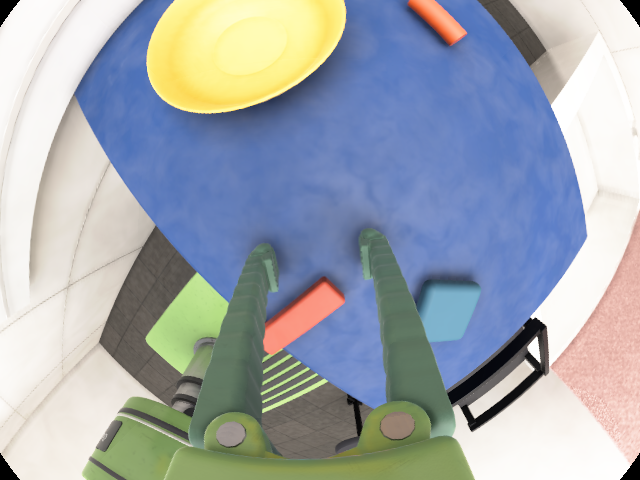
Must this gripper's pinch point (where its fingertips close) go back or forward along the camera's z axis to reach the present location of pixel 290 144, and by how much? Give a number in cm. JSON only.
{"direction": "back", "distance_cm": 2.3}

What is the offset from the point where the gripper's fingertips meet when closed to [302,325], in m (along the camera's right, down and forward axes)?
(-0.017, 0.078, 0.009)

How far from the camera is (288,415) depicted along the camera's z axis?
151.2 centimetres

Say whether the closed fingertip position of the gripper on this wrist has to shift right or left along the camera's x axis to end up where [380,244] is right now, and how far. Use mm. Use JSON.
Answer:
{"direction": "right", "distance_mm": 55}

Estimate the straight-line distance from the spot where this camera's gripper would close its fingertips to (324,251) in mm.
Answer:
10

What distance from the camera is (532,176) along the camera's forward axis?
0.215m

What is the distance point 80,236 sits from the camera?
49.0 centimetres

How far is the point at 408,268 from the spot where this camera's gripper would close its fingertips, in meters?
0.103

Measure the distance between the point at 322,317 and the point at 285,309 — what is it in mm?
42

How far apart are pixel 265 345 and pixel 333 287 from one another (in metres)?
0.111

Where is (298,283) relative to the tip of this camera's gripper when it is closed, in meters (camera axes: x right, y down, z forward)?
(-0.021, 0.031, 0.015)

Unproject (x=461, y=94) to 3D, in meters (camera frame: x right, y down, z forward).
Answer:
(0.160, -0.165, 0.192)

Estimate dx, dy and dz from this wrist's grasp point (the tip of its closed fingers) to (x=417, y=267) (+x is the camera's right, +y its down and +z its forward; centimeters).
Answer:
(11.2, 1.5, 1.2)

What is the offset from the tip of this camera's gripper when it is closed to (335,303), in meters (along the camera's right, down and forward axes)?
(0.018, 0.050, 0.002)

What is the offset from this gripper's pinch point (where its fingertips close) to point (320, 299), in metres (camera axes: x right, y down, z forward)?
(0.003, 0.045, 0.001)

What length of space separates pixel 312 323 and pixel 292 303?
3.1cm

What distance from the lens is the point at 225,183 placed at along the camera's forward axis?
0.219 m

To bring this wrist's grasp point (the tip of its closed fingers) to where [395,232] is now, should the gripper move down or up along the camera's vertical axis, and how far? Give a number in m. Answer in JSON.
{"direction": "up", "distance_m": 0.024}

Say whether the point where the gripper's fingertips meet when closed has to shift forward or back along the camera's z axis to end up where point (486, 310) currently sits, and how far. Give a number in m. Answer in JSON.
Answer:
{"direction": "forward", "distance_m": 0.033}

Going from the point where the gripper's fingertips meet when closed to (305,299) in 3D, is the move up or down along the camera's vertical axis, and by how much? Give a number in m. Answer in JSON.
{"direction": "down", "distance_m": 0.045}
